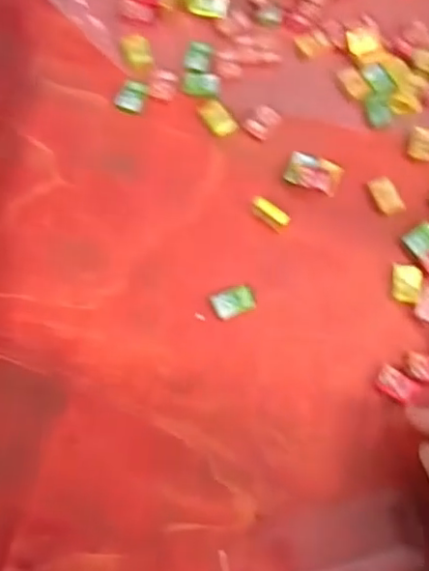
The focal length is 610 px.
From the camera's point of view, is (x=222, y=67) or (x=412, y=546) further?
(x=222, y=67)

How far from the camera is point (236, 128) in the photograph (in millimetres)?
458

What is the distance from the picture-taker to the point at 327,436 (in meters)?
0.401

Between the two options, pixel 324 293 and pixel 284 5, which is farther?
pixel 284 5

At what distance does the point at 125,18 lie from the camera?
19.18 inches

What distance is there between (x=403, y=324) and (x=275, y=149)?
0.158 m

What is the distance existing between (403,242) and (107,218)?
0.706 ft

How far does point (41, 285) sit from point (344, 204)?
0.223m

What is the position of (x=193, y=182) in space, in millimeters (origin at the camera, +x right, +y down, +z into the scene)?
(-15, -77, 455)

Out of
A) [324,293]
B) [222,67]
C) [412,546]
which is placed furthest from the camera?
[222,67]

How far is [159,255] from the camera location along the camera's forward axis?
0.442 m

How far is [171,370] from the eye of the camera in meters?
0.416

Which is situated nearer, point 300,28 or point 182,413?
point 182,413

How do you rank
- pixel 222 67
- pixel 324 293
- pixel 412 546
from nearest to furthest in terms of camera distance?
pixel 412 546 < pixel 324 293 < pixel 222 67

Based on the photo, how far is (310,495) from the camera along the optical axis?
1.282 feet

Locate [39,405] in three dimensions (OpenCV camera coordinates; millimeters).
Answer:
(-114, 78, 406)

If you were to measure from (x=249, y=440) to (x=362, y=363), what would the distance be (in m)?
0.092

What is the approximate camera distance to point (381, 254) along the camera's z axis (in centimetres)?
43.6

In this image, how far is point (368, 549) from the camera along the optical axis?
38.1 centimetres

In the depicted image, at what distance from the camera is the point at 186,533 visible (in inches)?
15.16

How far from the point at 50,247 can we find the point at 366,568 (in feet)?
0.973

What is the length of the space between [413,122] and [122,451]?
0.322 metres

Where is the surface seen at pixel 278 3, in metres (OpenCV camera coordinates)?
(0.052, -0.228, 0.486)
